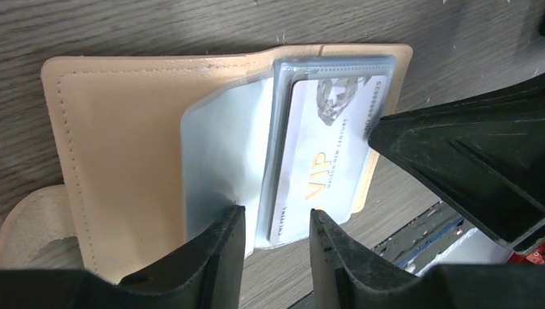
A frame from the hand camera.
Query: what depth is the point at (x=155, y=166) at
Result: 12.6 cm
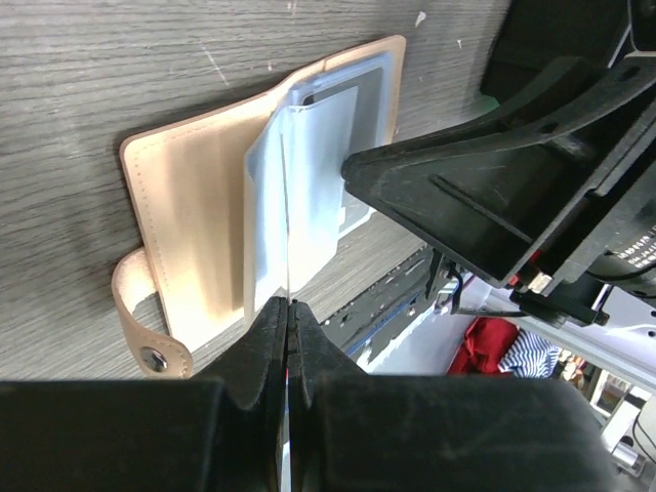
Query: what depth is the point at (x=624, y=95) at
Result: 16.7 cm
